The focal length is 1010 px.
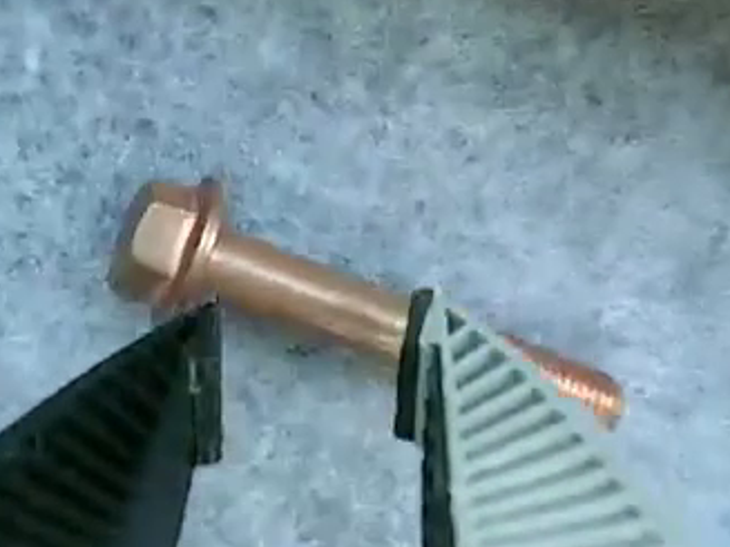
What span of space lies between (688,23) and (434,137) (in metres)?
0.038

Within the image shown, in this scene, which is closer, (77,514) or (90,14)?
(77,514)

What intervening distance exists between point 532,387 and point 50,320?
0.211 feet

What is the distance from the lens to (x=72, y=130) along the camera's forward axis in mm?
127

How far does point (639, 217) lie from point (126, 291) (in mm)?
72

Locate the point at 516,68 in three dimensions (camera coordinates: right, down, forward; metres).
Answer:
(0.020, -0.028, 0.136)

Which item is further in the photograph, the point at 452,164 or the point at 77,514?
the point at 452,164

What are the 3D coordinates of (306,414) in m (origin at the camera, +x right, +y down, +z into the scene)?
(-0.008, 0.020, 0.145)

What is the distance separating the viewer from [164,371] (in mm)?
114

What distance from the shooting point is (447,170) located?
0.138 m

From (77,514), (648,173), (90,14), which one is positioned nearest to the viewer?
(77,514)

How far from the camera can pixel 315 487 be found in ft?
0.487

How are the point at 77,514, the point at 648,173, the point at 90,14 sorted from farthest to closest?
1. the point at 648,173
2. the point at 90,14
3. the point at 77,514

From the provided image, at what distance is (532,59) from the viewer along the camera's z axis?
136 millimetres

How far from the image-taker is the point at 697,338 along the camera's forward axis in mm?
153

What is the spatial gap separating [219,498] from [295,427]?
0.049 ft

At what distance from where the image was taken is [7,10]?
122mm

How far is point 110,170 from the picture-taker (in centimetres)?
13.0

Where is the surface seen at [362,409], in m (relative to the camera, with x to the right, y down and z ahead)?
(0.000, 0.019, 0.146)

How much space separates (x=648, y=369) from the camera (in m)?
0.152

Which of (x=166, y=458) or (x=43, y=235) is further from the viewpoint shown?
(x=43, y=235)

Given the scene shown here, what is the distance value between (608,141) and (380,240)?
0.034 meters

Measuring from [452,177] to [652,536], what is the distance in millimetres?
60
